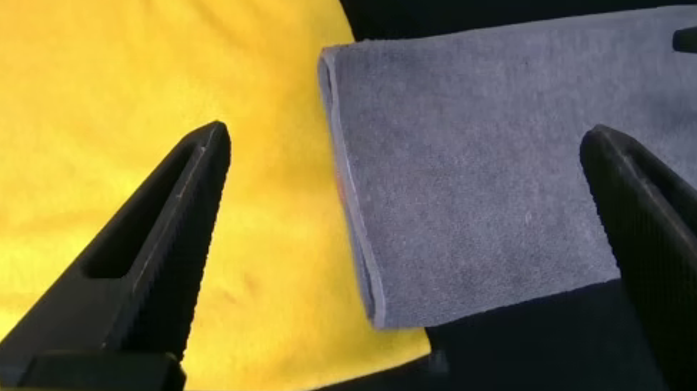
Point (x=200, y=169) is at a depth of 110 mm.
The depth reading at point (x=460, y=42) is 308 mm.
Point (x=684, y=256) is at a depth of 88 mm.
